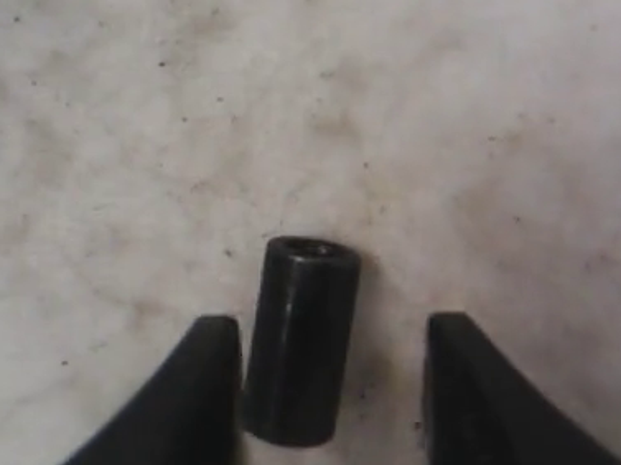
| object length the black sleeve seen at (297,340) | 3.6 centimetres |
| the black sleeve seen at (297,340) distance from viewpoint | 14.1 centimetres |
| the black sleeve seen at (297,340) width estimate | 1.7 centimetres |
